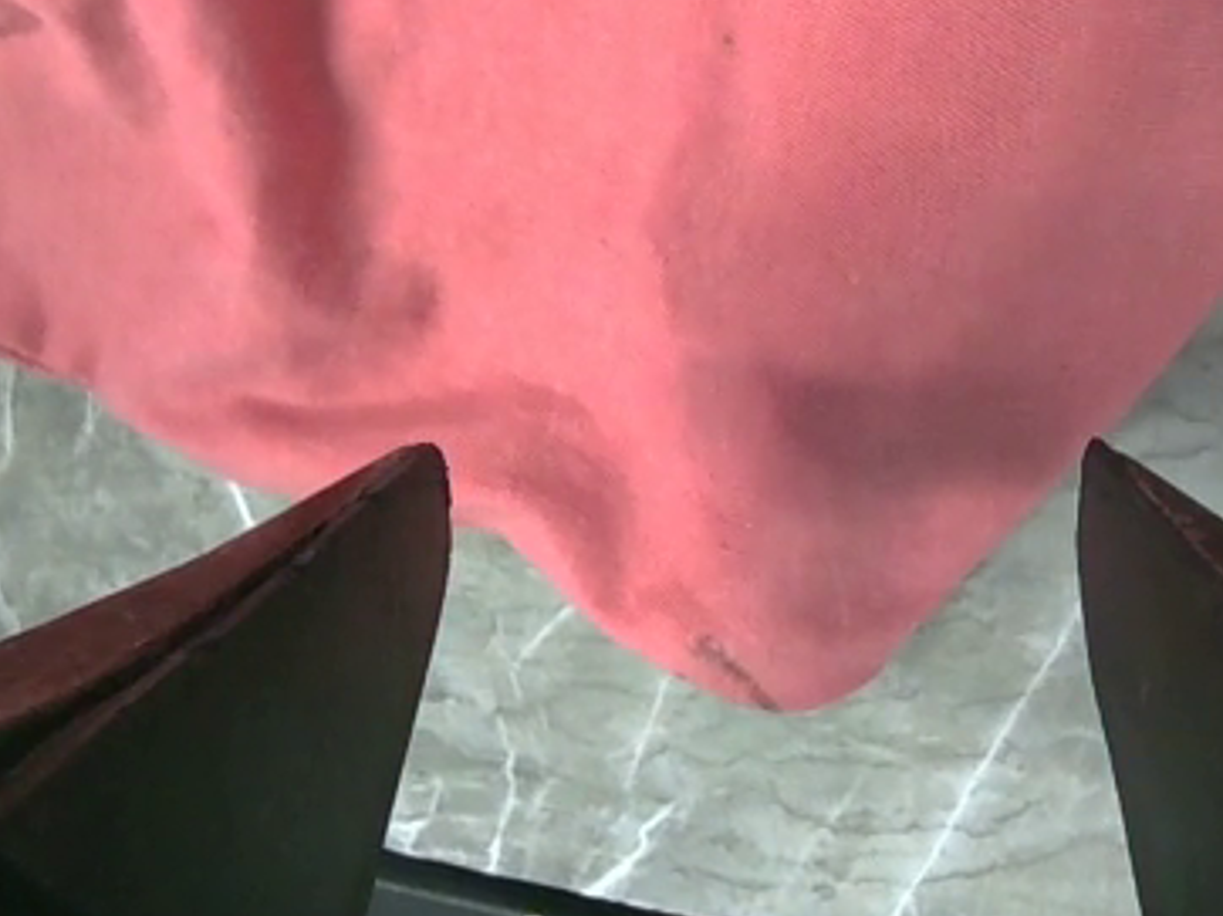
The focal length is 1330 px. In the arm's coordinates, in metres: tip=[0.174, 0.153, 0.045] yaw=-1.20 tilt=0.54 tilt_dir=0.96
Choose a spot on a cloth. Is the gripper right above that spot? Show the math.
Cloth: at (677, 18)
Going straight down, the gripper lands at: (849, 353)
Offset right in the picture ≈ -0.024 m
Offset up in the picture ≈ 0.043 m
Picture right, in the arm's axes = (cos(yaw), sin(yaw)) = (cos(-1.20), sin(-1.20)) = (0.362, -0.932)
Picture up, in the arm's axes = (-sin(yaw), cos(yaw)) = (0.932, 0.362)
Move = offset right · picture right + offset up · picture up = -0.024 · (0.362, -0.932) + 0.043 · (0.932, 0.362) = (0.031, 0.038) m
Goal = tip + move = (0.174, 0.153) + (0.031, 0.038) = (0.205, 0.191) m
Distance to move = √(0.031² + 0.038²) = 0.049 m
Lined up (within 0.02 m)? 0.049 ≥ 0.02, so no
